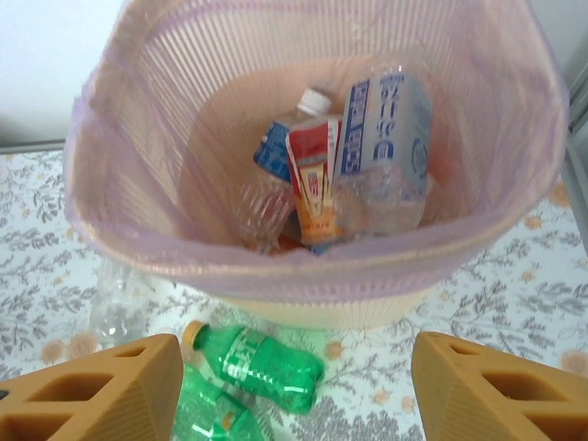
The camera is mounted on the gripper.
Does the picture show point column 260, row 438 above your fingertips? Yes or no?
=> No.
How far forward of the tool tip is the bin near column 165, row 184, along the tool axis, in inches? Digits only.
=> 7.2
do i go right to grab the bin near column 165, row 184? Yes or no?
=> No.
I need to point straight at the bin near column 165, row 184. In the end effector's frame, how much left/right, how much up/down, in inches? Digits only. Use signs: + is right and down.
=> (-3.8, 0.9)
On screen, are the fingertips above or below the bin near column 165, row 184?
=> Below.
